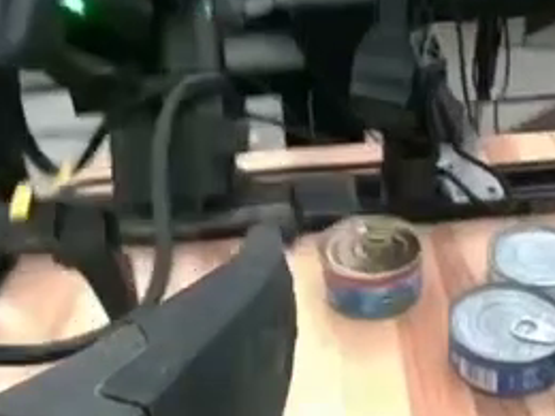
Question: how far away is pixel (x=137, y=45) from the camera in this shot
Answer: approximately 0.351 m

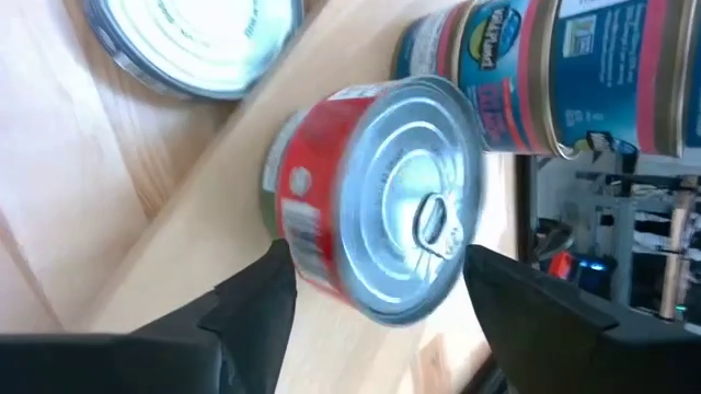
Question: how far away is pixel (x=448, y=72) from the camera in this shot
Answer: approximately 0.170 m

